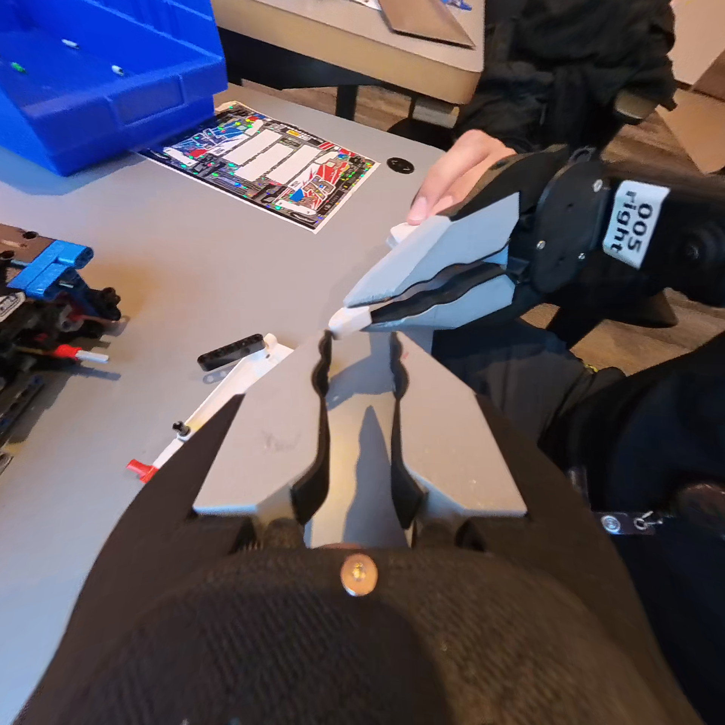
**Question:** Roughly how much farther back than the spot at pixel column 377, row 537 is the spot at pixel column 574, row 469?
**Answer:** The spot at pixel column 574, row 469 is 8.4 cm farther back.

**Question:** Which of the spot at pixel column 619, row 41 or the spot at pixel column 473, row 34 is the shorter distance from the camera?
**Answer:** The spot at pixel column 473, row 34 is closer to the camera.

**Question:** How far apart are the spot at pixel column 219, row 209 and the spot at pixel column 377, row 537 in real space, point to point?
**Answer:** 28.9 cm

